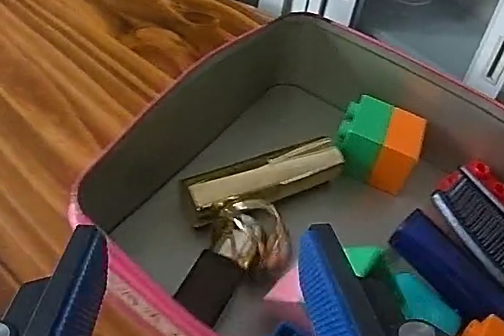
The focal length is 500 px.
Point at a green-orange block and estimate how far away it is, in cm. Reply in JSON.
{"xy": [375, 138], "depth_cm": 23.9}
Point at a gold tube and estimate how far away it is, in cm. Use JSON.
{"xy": [262, 181], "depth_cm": 22.9}
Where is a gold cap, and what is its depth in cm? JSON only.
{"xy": [241, 235], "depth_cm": 20.7}
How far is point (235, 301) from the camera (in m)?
0.206
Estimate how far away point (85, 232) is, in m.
0.112
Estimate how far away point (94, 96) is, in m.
0.294
